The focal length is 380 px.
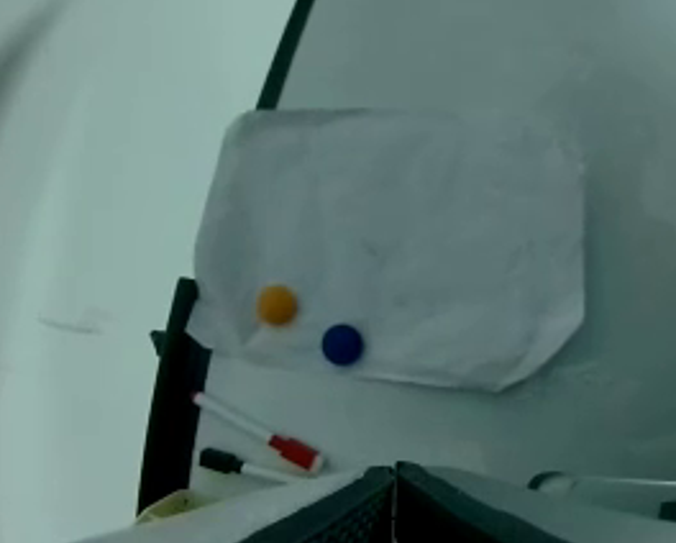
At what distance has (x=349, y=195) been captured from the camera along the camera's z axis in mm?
298

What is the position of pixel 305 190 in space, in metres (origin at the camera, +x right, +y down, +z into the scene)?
(-0.026, -0.065, 0.307)

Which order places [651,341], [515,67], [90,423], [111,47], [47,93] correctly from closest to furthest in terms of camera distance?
[651,341] → [515,67] → [90,423] → [47,93] → [111,47]

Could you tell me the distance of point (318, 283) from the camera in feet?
0.969

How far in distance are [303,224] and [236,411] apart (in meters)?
0.156

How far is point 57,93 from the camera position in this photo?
44.7cm

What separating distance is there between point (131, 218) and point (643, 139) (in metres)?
0.523

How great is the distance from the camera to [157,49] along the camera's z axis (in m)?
0.455

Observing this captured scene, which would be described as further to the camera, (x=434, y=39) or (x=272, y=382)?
(x=434, y=39)

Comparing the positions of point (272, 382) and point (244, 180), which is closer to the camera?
point (272, 382)

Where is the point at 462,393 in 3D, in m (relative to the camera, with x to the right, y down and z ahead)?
(0.089, 0.088, 0.262)

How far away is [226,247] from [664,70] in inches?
17.97

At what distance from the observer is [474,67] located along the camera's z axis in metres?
0.320

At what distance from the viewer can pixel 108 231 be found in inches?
16.22

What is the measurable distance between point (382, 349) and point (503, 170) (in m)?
0.160

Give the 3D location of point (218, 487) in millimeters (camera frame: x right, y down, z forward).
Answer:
(-96, 169, 277)

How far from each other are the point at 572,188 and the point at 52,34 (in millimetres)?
632

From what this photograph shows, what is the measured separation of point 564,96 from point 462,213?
16.5cm

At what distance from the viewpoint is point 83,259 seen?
16.32 inches

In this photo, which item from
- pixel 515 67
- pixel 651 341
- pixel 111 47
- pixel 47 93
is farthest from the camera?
pixel 111 47

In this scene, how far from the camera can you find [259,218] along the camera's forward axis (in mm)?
313

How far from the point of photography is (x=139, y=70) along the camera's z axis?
0.452 metres
